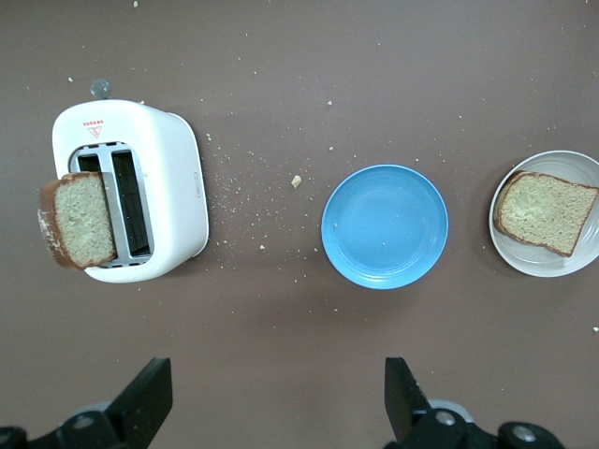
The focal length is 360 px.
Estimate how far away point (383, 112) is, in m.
0.56
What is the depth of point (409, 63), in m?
0.55
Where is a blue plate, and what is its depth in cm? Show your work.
Position in the image: (386, 224)
Opposite edges: (322, 226), (447, 226)
Apparent size = 447 - 322 = 125 px
Actual size ≈ 19.4 cm
Distance = focal length · actual size / apparent size = 360 · 19.4 / 125 = 55.9 cm
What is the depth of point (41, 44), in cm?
55.5
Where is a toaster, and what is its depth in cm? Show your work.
Position in the image: (142, 147)
Opposite edges: (115, 99), (150, 277)
Apparent size = √((150 - 115)² + (277 - 99)²) = 181 px
Actual size ≈ 21.3 cm
Distance = focal length · actual size / apparent size = 360 · 21.3 / 181 = 42.4 cm
